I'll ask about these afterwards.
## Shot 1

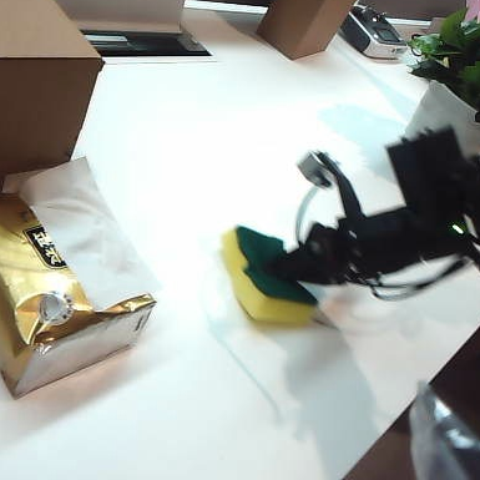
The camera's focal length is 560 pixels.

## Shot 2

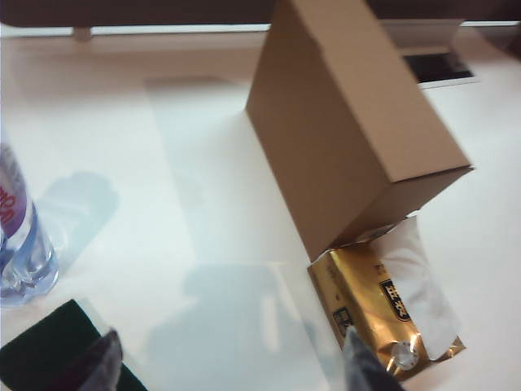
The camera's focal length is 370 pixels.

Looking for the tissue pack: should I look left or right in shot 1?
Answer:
left
